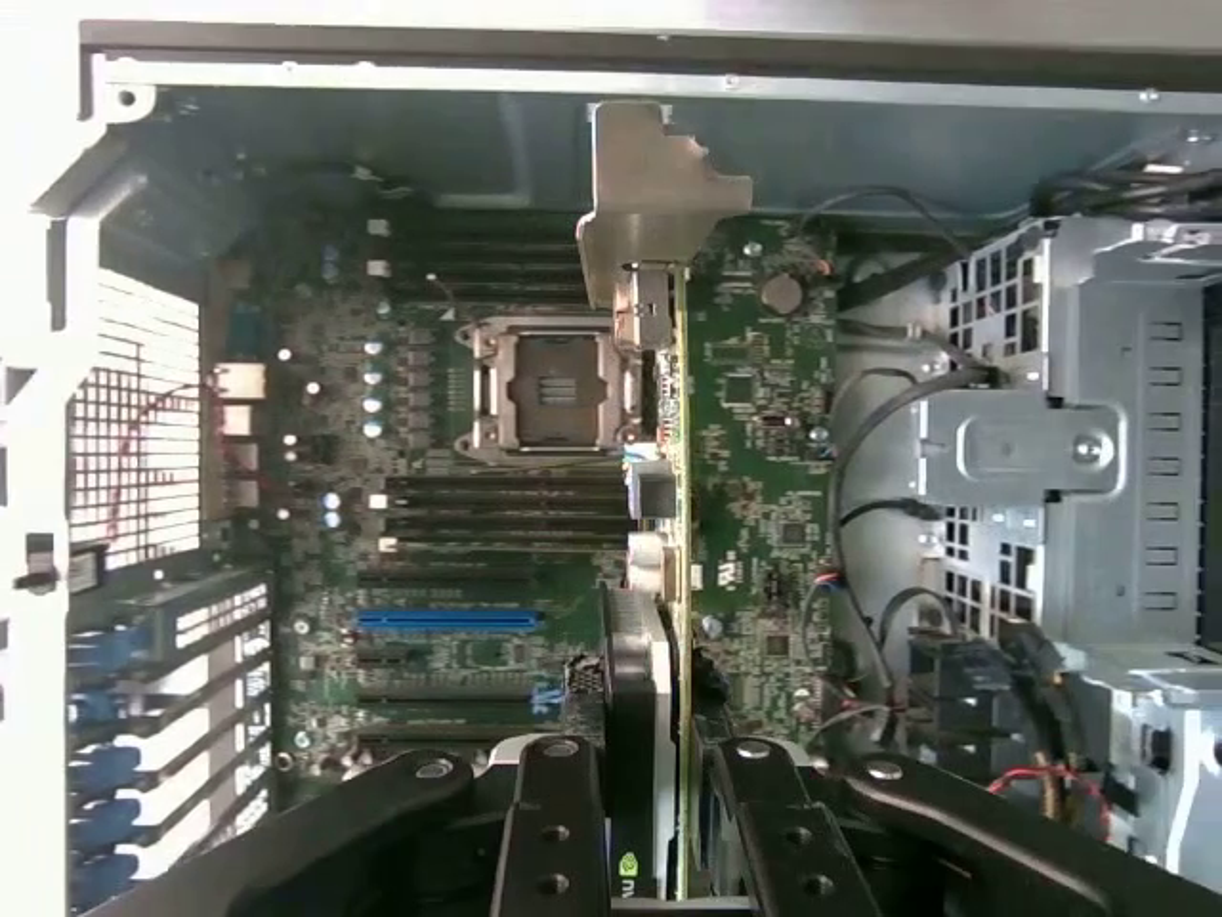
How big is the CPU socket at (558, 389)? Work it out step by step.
Physical size ~ 8.4 cm
Endpoints: (474, 389), (640, 389)
Apparent size = 640 - 474 = 166 px
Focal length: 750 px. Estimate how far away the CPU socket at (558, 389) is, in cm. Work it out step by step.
Depth = focal length * physical size / apparent size = 750 * 8.4 / 166 = 38.0 cm
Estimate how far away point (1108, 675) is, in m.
0.271
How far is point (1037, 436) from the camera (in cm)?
31.0
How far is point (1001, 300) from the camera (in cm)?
34.8
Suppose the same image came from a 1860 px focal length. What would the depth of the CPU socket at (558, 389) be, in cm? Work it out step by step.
Depth = focal length * physical size / apparent size = 1860 * 8.4 / 166 = 94.1 cm
